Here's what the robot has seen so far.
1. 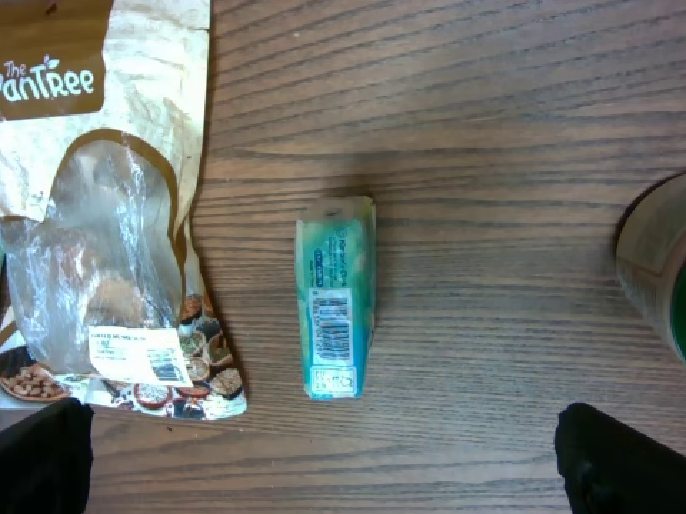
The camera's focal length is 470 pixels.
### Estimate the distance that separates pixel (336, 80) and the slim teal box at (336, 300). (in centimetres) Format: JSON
{"value_cm": 9.8}

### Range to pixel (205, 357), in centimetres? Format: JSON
{"value_cm": 23.8}

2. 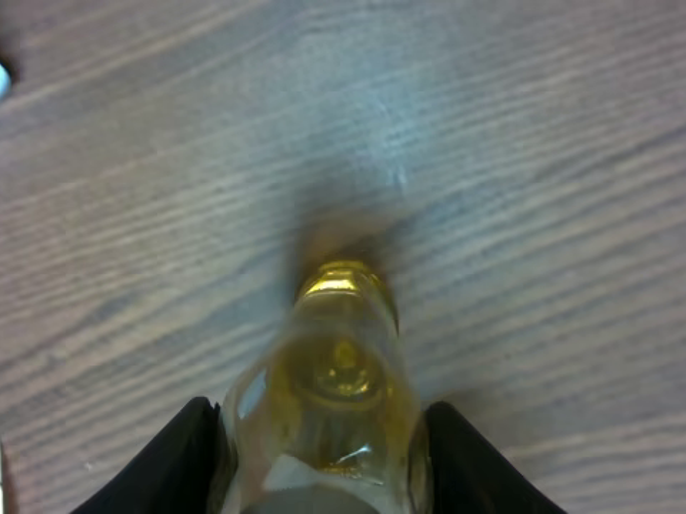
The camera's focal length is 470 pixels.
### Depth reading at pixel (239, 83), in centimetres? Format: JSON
{"value_cm": 19.6}

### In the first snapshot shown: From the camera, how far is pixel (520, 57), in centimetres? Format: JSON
{"value_cm": 18.3}

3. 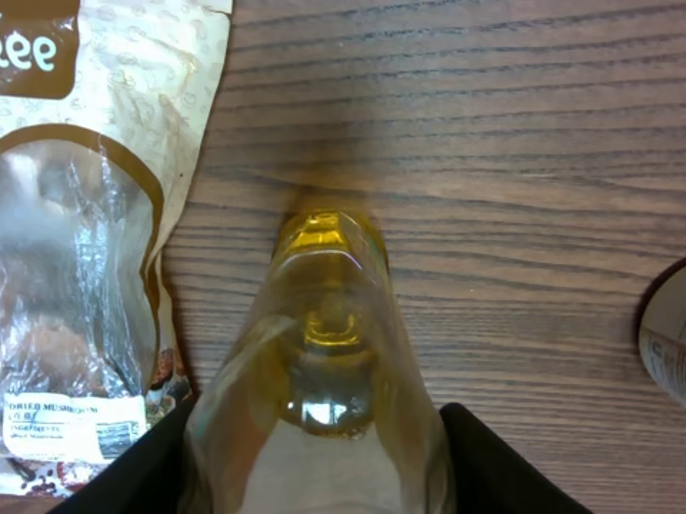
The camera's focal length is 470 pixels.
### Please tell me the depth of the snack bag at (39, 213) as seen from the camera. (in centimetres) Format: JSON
{"value_cm": 15.3}

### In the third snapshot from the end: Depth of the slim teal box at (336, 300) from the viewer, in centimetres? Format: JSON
{"value_cm": 17.5}

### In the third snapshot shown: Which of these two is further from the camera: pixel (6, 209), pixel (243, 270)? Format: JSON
{"value": "pixel (243, 270)"}

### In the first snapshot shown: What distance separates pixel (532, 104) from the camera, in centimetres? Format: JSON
{"value_cm": 18.6}

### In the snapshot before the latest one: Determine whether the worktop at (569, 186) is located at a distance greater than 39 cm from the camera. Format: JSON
{"value": false}

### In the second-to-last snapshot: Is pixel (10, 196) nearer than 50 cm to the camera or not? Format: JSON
{"value": true}

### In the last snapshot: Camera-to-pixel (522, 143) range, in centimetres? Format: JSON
{"value_cm": 17.6}

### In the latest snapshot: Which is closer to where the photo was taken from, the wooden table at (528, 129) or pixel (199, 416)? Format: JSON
{"value": "pixel (199, 416)"}

